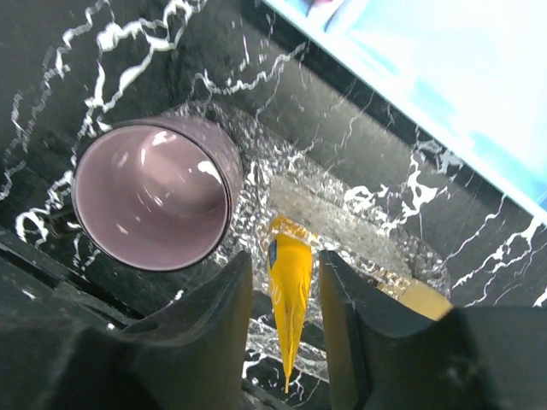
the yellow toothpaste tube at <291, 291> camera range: 0.186 m
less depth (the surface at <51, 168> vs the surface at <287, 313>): The surface at <287, 313>
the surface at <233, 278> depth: 0.110 m
